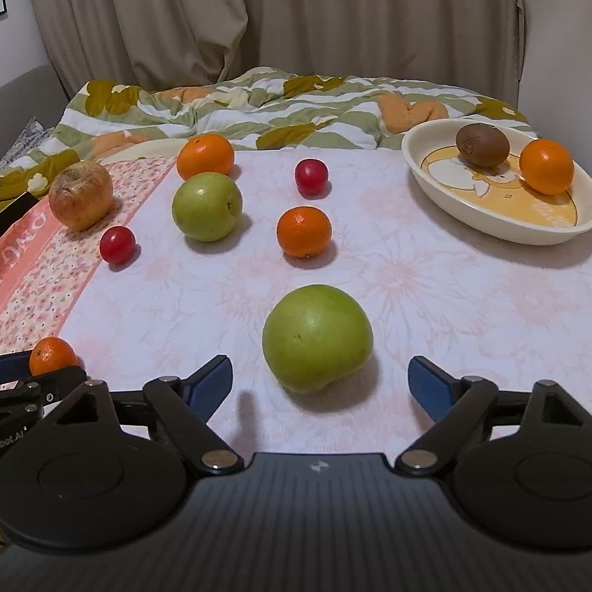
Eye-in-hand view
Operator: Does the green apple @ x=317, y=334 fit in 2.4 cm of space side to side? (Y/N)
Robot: N
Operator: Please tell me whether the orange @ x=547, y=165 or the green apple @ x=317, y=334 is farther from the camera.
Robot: orange
